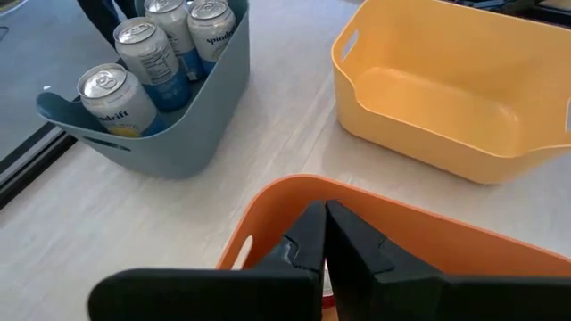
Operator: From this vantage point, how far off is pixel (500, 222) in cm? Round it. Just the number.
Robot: 35
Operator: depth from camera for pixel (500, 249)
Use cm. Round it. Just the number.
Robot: 22
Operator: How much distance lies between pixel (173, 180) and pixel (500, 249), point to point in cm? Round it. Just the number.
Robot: 37
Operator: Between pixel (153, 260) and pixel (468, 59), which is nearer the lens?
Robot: pixel (153, 260)
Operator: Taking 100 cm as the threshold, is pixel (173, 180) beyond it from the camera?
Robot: no
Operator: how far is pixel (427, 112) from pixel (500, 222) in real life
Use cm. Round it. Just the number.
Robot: 18
